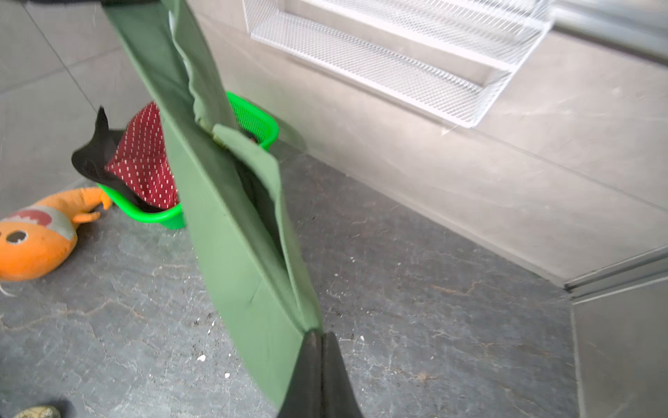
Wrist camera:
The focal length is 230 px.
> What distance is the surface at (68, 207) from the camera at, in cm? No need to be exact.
Roughly 47 centimetres.
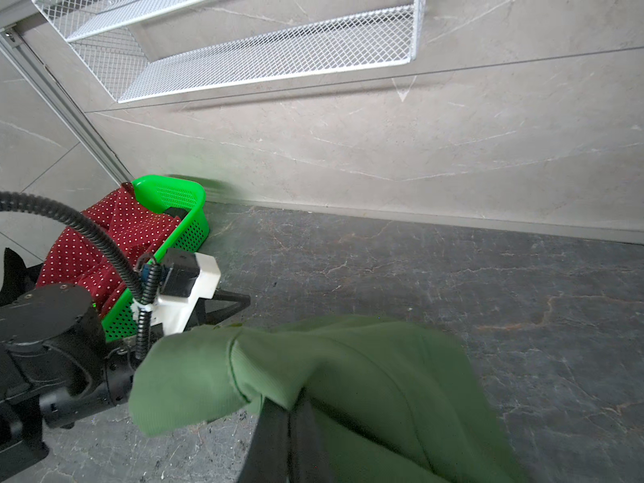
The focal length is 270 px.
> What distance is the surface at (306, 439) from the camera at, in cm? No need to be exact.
Roughly 7 centimetres.
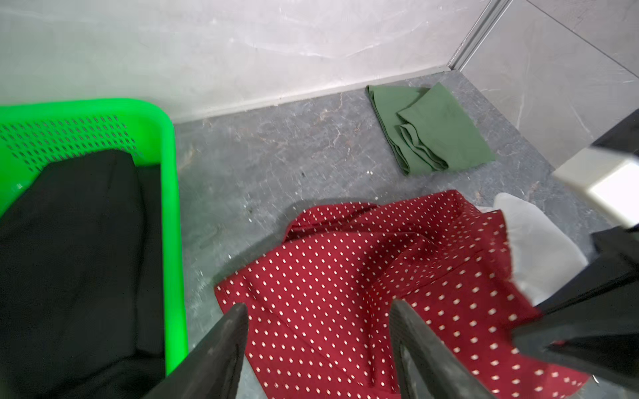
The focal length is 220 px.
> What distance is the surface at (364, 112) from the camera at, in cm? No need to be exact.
Roughly 52 centimetres.
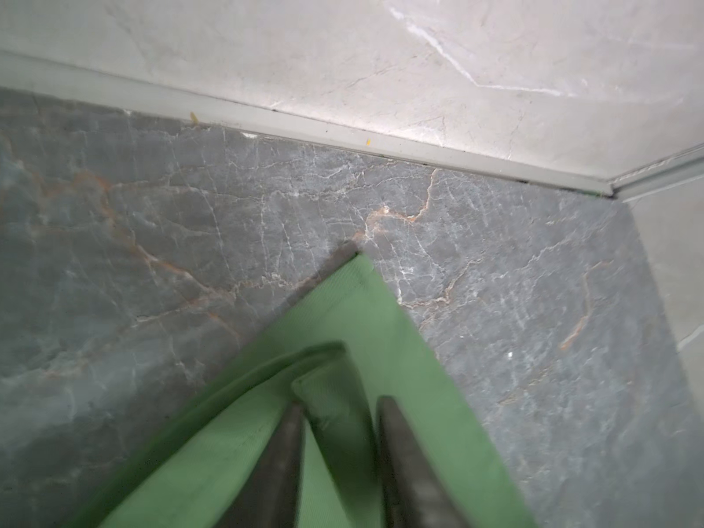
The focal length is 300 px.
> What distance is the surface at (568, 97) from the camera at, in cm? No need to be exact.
Roughly 26 centimetres.
